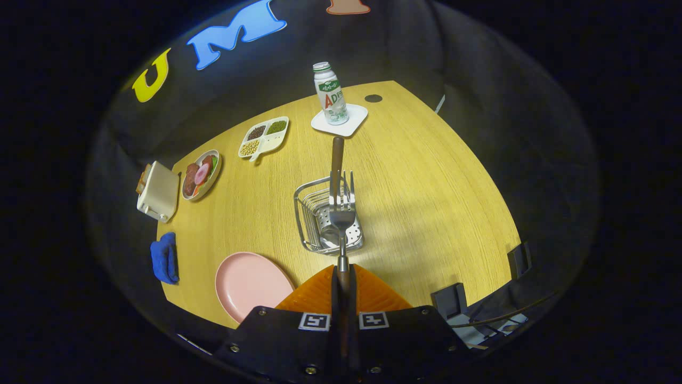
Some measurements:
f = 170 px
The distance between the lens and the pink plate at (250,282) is twenty-six centimetres.
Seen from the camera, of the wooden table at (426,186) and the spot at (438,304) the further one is the wooden table at (426,186).
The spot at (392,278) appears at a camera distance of twenty-four centimetres.
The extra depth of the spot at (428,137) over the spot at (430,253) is eleven centimetres.
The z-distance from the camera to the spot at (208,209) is thirty-seven centimetres.
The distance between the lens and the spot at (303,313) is seven centimetres.
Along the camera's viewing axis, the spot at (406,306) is eight centimetres out.
